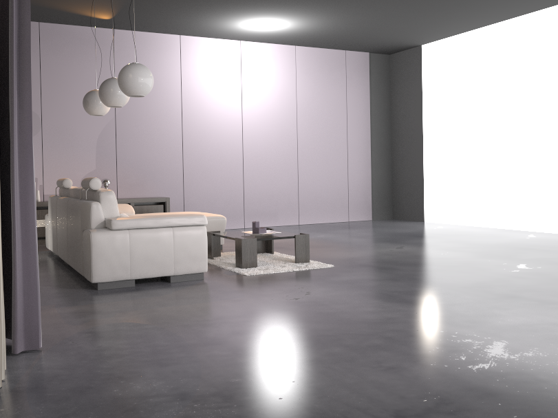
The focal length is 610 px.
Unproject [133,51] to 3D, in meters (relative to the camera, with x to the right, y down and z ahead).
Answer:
(-2.13, -2.30, 8.85)

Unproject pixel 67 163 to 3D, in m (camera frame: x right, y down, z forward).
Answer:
(-2.96, -0.64, 8.50)

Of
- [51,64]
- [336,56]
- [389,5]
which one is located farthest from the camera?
[336,56]

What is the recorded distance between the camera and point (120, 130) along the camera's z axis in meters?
8.81

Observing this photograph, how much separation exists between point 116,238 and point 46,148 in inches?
170

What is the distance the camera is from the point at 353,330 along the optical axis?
3.32 meters

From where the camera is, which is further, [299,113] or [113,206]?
[299,113]

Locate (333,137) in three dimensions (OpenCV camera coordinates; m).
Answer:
(0.94, -1.24, 10.48)

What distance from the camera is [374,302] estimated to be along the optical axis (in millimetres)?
4004

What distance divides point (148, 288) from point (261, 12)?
4.62m

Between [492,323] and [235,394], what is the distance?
5.56 ft

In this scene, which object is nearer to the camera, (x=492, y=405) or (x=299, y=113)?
(x=492, y=405)

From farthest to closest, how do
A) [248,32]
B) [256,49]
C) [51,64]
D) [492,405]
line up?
1. [256,49]
2. [248,32]
3. [51,64]
4. [492,405]

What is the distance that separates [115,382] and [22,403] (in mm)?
363

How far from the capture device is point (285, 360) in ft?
9.21

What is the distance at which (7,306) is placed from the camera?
3255 millimetres

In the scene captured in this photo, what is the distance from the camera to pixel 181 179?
30.4ft

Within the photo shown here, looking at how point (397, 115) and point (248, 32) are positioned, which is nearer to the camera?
point (248, 32)

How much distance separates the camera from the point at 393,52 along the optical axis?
10.8 m

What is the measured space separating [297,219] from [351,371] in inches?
299

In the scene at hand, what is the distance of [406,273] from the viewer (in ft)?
16.9

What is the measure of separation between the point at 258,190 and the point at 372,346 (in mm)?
6970

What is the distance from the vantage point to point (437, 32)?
9303mm
